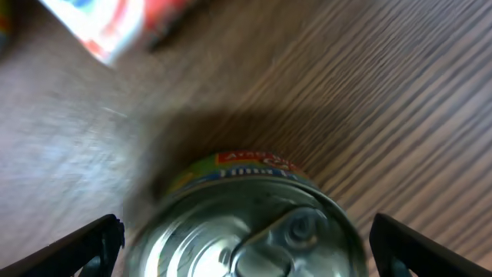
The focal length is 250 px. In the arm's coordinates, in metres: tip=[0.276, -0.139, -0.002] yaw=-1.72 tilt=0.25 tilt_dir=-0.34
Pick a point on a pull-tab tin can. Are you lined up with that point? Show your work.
Pull-tab tin can: at (242, 231)
Spot straight below the gripper: (243, 227)
Gap right in the picture ≈ 0.000 m
Gap up in the picture ≈ 0.010 m
Picture right, in the arm's axes = (cos(yaw), sin(yaw)) = (cos(-1.72), sin(-1.72)) = (-0.149, -0.989)
Picture up, in the arm's axes = (-sin(yaw), cos(yaw)) = (0.989, -0.149)
Move = gap right * picture right + gap up * picture up = 0.000 * (-0.149, -0.989) + 0.010 * (0.989, -0.149) = (0.010, -0.001) m
New position = tip + move = (0.276, -0.139) + (0.010, -0.001) = (0.286, -0.140) m
Length of the move = sqrt(0.010^2 + (-0.001)^2) = 0.010 m
Lined up (within 0.02 m)? 0.010 < 0.02, so yes
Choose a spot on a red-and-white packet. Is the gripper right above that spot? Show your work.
Red-and-white packet: at (115, 23)
Spot straight below the gripper: (243, 227)
Gap right in the picture ≈ -0.031 m
Gap up in the picture ≈ 0.067 m
Picture right, in the arm's axes = (cos(yaw), sin(yaw)) = (cos(-1.72), sin(-1.72)) = (-0.149, -0.989)
Picture up, in the arm's axes = (-sin(yaw), cos(yaw)) = (0.989, -0.149)
Move = gap right * picture right + gap up * picture up = -0.031 * (-0.149, -0.989) + 0.067 * (0.989, -0.149) = (0.071, 0.021) m
New position = tip + move = (0.276, -0.139) + (0.071, 0.021) = (0.347, -0.118) m
Length of the move = sqrt(0.071^2 + 0.021^2) = 0.074 m
Lined up (within 0.02 m)? 0.074 >= 0.02, so no
